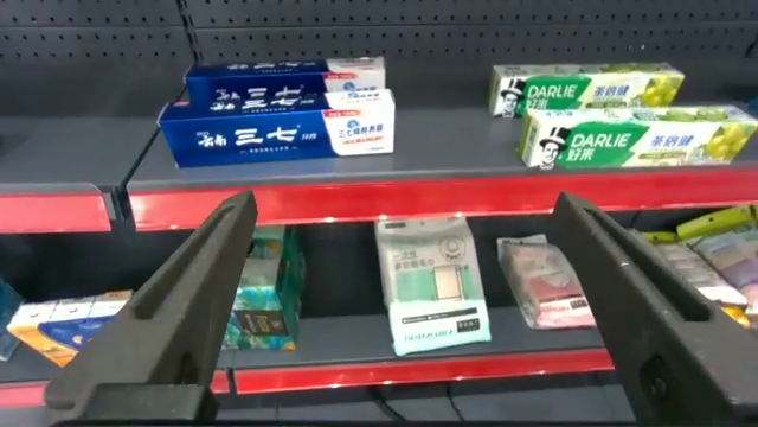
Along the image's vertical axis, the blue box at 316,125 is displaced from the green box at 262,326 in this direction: up.
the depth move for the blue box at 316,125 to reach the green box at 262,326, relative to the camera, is farther
